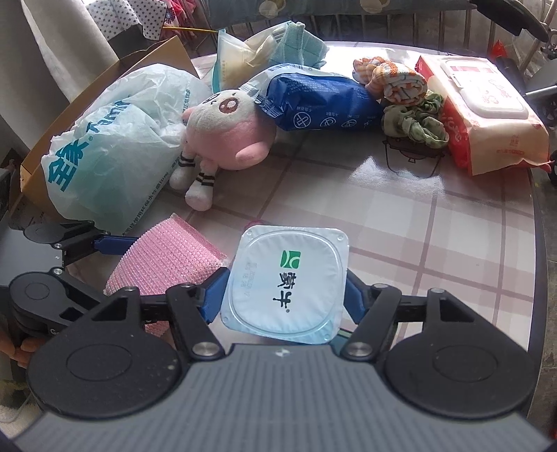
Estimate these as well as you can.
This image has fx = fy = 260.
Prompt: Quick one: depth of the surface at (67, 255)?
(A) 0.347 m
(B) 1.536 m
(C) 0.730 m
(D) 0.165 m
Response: D

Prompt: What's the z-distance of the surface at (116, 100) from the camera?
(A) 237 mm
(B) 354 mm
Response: A

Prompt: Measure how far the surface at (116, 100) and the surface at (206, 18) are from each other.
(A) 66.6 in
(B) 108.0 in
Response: A

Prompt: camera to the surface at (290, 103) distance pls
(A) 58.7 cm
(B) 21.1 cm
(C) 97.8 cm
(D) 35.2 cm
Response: B

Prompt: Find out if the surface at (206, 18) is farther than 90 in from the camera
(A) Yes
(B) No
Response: B

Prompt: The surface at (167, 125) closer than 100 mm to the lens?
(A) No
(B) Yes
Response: A

